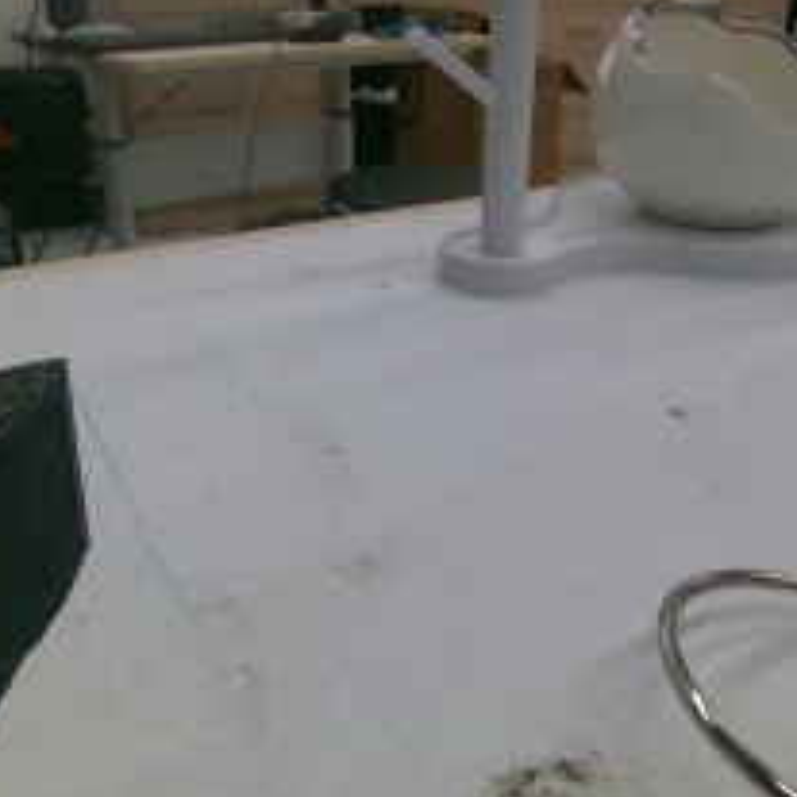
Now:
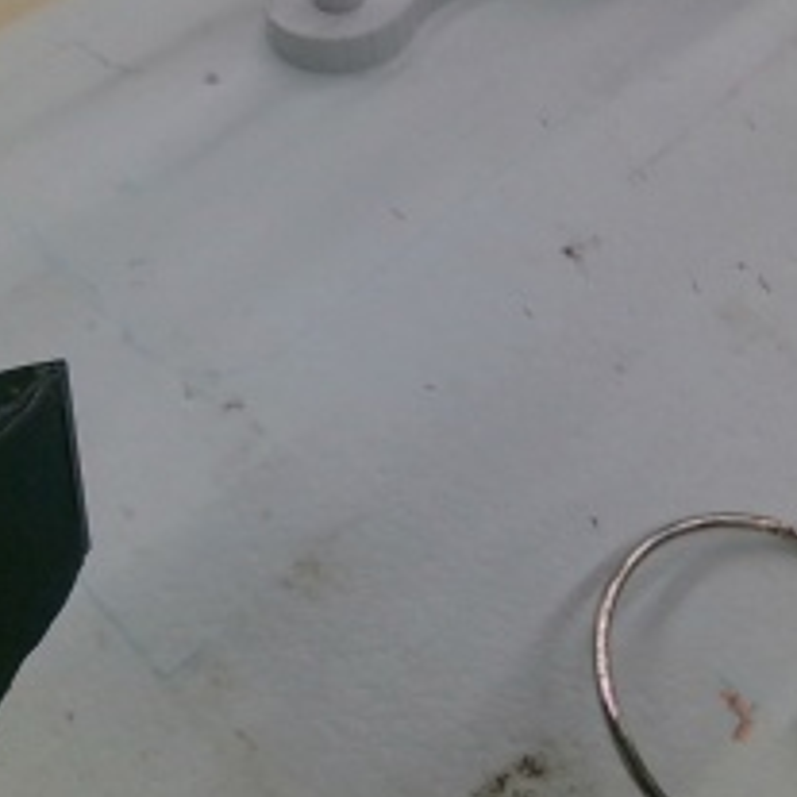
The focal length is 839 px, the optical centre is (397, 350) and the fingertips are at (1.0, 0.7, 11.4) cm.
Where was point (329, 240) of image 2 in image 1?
[453, 375]
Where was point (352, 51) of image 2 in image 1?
[503, 279]
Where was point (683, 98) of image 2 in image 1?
out of view
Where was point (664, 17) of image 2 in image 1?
[782, 304]
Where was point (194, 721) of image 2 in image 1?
[203, 649]
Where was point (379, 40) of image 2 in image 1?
[527, 274]
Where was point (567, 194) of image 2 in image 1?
[680, 382]
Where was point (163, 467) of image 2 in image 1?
[252, 475]
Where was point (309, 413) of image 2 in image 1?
[401, 466]
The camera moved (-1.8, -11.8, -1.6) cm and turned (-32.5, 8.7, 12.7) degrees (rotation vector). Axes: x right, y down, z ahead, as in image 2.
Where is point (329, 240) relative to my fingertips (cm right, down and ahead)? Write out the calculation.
In image 1: (453, 375)
Lens distortion: small
With the camera's turn undone = (453, 375) rotated by (32.5, -8.7, -12.7) degrees = (266, -147)
Shift in y = -147 - 240 = -387 px
Pixels from centre = -147 - 350 = -497 px
Depth = (focal length * move down - pixels from centre * move ahead) / shift = (839 * (-11.8) - (-497) * (-1.6)) / (-387) = (-9900.2 - 795.2) / (-387) = -10695.4 / (-387) = 27.6 cm
Right of the camera = (x - centre x) * depth / focal length = (329 - 397) * 27.6 / 839 = -2.2 cm
Down from the camera = (y - centre y) * depth / focal length = (240 - 350) * 27.6 / 839 = -3.6 cm
From the fingertips = (right, down, depth) - fingertips = (-2.2, -3.6, 27.6) - (1.0, 0.7, 11.4) = (-3.2, -4.3, 16.2) cm
Between the fingers? no
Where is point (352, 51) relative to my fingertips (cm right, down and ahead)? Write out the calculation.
In image 1: (503, 279)
Lens distortion: small
With the camera's turn undone = (503, 279) rotated by (32.5, -8.7, -12.7) degrees = (297, -298)
Shift in y = -298 - 51 = -349 px
Pixels from centre = -298 - 350 = -648 px
Depth = (focal length * move down - pixels from centre * move ahead) / shift = (839 * (-11.8) - (-648) * (-1.6)) / (-349) = (-9900.2 - 1036.8) / (-349) = -10937 / (-349) = 31.3 cm
Right of the camera = (x - centre x) * depth / focal length = (352 - 397) * 31.3 / 839 = -1.7 cm
Down from the camera = (y - centre y) * depth / focal length = (51 - 350) * 31.3 / 839 = -11.2 cm
From the fingertips = (right, down, depth) - fingertips = (-1.7, -11.2, 31.3) - (1.0, 0.7, 11.4) = (-2.7, -11.9, 19.9) cm
Between the fingers? no
